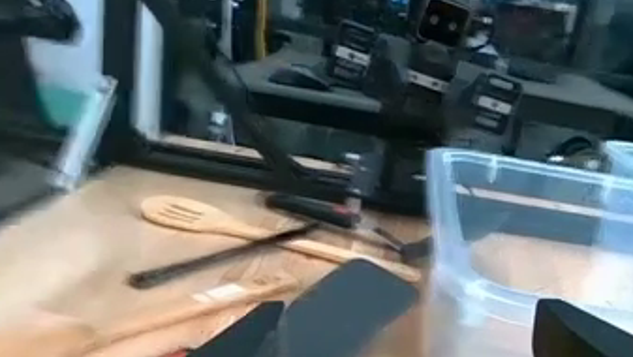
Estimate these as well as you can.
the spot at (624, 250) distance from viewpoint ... 44.0 centimetres
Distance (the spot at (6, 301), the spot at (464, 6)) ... 45.8 centimetres
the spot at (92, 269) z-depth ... 51.9 centimetres
